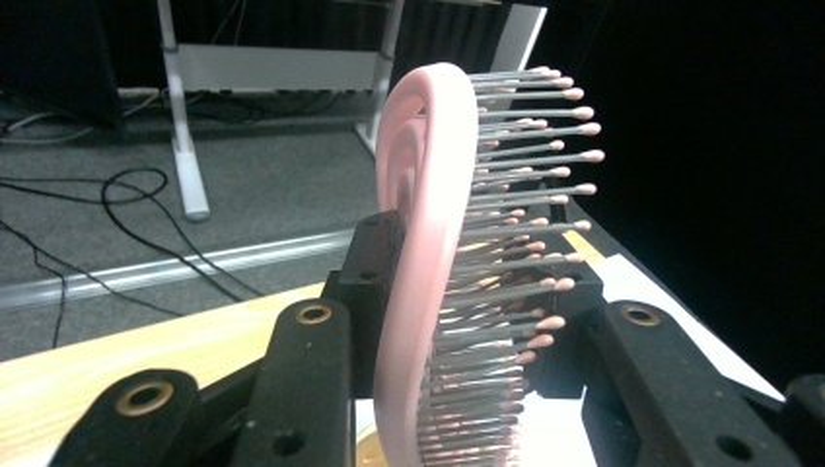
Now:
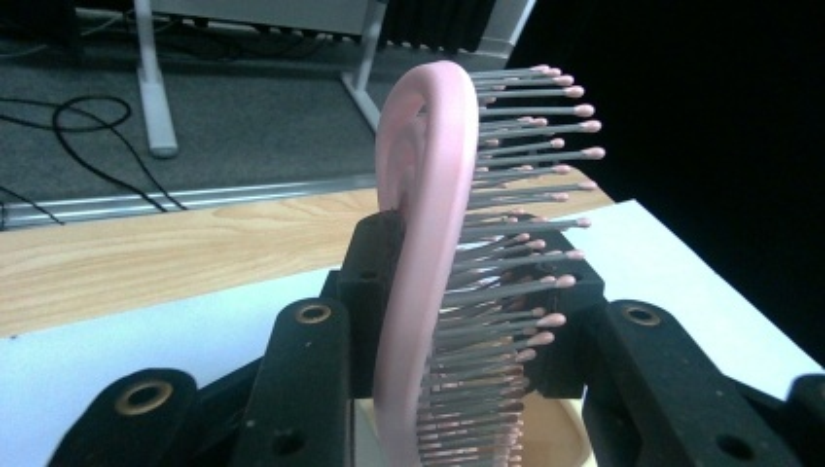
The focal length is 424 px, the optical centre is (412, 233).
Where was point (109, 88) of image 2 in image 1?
[148, 160]
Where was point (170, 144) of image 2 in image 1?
[203, 209]
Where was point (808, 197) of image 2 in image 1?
[804, 228]
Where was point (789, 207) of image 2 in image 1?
[787, 238]
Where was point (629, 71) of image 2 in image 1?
[624, 111]
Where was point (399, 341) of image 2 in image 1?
moved
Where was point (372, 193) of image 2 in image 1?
hidden
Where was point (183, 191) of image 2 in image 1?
[216, 252]
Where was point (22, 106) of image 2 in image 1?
[76, 184]
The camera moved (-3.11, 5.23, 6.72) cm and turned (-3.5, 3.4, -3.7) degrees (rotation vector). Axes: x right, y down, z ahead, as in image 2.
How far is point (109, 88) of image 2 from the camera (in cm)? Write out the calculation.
Match in image 1: (148, 160)
Lens distortion: small
With the camera's turn undone = (148, 160) rotated by (3.5, -3.4, 3.7) degrees = (114, 111)
Disparity in y = 111 - 88 = 23 px
Pixels from centre = 111 - 233 = -122 px
Depth = (focal length * move down - pixels from centre * move ahead) / disparity = (424 * 5.23 - (-122) * 6.72) / 23 = (2217.52 - (-819.84)) / 23 = 3037.36 / 23 = 132.1 cm
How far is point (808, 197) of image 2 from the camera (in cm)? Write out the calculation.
Match in image 1: (804, 228)
Lens distortion: small
With the camera's turn undone = (804, 228) rotated by (3.5, -3.4, 3.7) degrees = (760, 226)
Disparity in x = 760 - 808 = -48 px
Pixels from centre = 760 - 412 = 348 px
Depth = (focal length * move right - pixels from centre * move ahead) / disparity = (424 * (-3.11) - 348 * 6.72) / (-48) = (-1318.64 - 2338.56) / (-48) = -3657.2 / (-48) = 76.2 cm
